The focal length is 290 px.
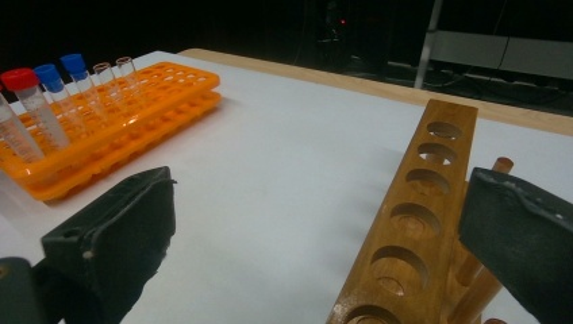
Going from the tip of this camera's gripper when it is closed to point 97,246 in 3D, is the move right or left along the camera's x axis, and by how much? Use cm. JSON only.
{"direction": "left", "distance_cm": 4.5}

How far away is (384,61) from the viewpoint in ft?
5.445

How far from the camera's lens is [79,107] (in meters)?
0.340

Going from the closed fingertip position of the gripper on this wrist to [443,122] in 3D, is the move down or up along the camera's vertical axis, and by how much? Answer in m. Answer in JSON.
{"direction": "up", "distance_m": 0.034}

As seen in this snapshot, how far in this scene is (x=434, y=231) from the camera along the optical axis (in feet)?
0.442

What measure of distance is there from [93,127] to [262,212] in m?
0.198

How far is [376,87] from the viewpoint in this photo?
0.494 meters

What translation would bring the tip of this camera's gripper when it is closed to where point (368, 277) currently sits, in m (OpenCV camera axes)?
(0.024, 0.039, 0.004)

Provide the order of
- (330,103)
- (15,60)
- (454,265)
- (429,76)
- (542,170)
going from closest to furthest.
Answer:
(454,265) → (542,170) → (330,103) → (15,60) → (429,76)

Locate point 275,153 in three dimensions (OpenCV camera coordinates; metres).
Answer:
(-0.012, -0.010, 0.329)

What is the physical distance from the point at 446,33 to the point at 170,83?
1547 millimetres

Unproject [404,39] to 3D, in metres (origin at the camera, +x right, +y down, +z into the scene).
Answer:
(0.770, -0.792, 1.895)

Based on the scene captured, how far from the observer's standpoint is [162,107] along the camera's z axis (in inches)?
13.20

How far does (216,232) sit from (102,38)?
112.3 centimetres

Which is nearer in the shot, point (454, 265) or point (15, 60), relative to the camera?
point (454, 265)

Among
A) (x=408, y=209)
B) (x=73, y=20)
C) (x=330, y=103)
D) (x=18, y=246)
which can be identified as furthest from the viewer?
(x=73, y=20)

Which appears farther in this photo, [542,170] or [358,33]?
[358,33]

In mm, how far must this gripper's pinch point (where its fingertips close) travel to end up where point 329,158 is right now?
208

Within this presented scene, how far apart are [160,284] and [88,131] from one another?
183 mm

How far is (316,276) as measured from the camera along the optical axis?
21.0 centimetres

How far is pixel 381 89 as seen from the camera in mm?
486

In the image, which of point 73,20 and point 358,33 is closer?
point 73,20

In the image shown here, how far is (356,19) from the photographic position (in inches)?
75.76

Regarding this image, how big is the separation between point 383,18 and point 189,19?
1.019m

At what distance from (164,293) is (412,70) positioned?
7.063 feet

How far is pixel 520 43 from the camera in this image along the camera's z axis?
4.414 ft

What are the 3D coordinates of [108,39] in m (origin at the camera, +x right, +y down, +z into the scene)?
(-0.652, -0.450, 1.073)
